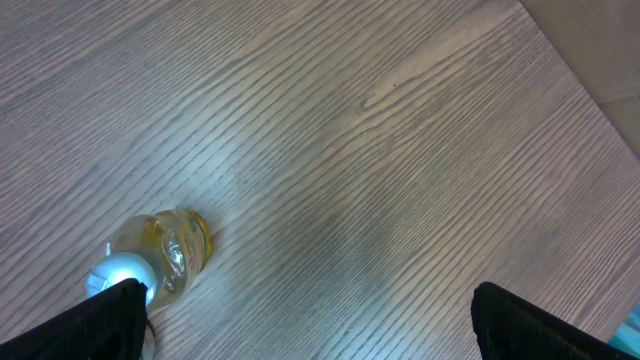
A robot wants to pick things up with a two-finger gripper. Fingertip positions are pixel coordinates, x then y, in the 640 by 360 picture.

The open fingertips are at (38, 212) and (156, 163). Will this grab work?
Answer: No

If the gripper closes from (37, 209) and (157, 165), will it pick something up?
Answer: No

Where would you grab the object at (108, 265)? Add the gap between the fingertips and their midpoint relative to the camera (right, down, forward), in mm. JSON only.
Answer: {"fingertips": [[140, 210], [166, 318]], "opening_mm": 63, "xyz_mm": [-93, 49, 184]}

